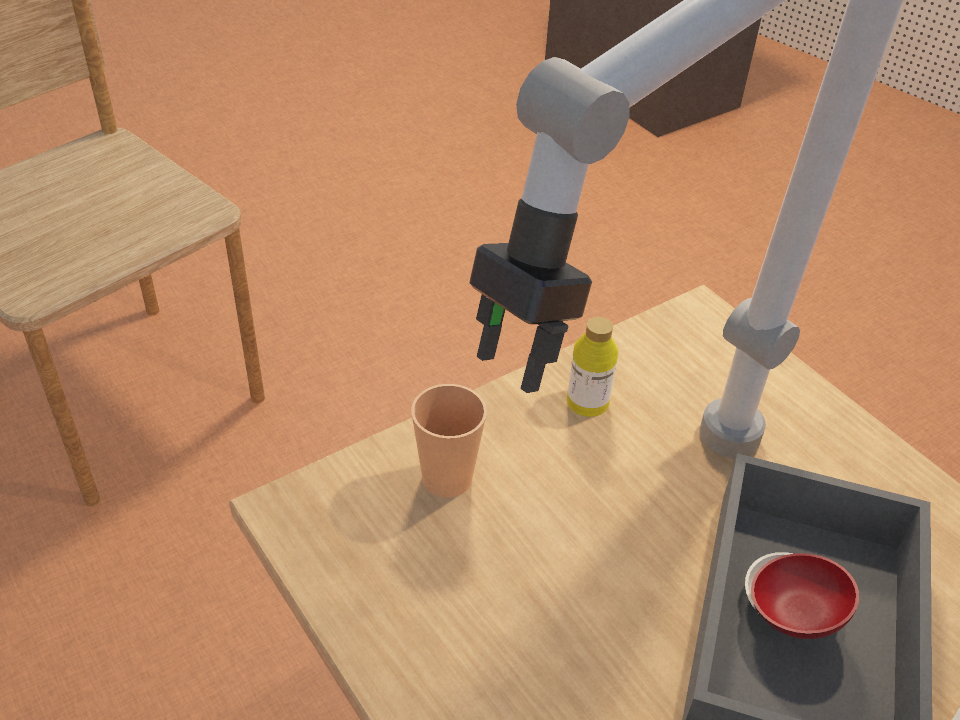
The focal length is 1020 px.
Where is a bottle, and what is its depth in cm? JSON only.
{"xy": [593, 369], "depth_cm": 117.7}
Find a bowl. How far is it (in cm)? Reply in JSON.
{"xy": [805, 595], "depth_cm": 102.5}
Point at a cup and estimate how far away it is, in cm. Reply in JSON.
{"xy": [448, 453], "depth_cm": 106.8}
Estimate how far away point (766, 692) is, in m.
0.971
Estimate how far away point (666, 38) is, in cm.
72.2
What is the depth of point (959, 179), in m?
2.810
